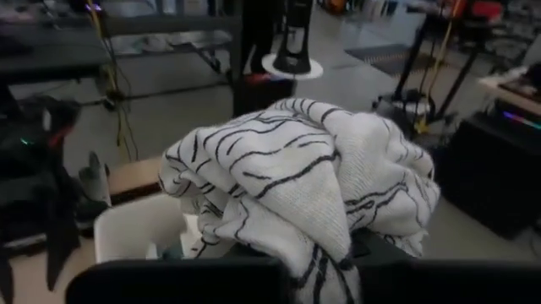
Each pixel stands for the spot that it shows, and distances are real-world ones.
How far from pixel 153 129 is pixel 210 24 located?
0.98 meters

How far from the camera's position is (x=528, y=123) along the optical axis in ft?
5.43

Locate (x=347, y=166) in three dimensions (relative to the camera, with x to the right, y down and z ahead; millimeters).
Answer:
(21, 4, 81)

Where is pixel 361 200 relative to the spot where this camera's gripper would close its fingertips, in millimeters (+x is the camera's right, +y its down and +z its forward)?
(15, -5, -27)

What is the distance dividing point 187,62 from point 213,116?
4.016 ft

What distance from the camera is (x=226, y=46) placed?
8.180 ft

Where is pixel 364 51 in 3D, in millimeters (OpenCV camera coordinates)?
(1319, -1506, 4006)

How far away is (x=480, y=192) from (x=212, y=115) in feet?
6.65

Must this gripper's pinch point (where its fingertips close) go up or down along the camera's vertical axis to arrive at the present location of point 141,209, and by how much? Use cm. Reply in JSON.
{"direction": "down", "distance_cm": 6.1}

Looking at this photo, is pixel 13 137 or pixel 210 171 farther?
pixel 13 137

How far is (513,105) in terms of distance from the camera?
1727 mm

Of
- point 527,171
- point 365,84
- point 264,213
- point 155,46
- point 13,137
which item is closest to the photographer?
point 264,213

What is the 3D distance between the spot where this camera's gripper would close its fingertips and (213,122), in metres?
2.26

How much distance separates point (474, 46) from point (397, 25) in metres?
3.21

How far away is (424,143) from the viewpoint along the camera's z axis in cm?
225.2

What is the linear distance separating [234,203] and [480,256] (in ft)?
6.47

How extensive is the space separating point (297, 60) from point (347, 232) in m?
1.75

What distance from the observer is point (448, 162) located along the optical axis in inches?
70.26

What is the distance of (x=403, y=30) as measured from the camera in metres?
4.76

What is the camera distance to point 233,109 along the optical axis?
229.6cm

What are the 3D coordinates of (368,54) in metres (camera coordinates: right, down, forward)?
(1.352, -1.426, 3.922)

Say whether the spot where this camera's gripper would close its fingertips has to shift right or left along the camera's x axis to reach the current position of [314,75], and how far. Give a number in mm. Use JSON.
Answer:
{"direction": "right", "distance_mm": 234}

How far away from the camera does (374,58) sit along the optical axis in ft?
12.47

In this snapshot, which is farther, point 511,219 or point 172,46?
point 172,46

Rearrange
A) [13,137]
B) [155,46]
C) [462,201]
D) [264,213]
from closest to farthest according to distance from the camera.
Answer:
1. [264,213]
2. [13,137]
3. [462,201]
4. [155,46]

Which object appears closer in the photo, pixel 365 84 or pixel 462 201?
pixel 462 201

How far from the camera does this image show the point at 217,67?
302.8 cm
